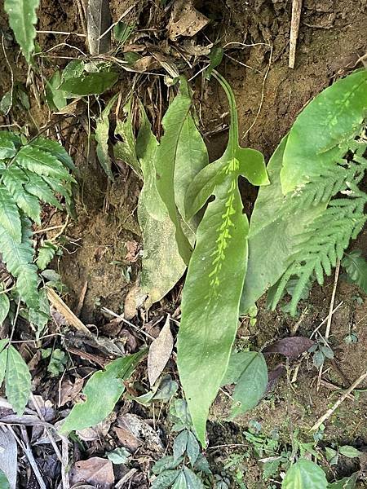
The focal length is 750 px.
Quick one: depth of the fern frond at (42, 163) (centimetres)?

69.5cm.

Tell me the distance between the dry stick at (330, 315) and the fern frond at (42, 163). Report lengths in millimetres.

305mm.

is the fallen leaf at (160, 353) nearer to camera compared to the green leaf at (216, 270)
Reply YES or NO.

NO.

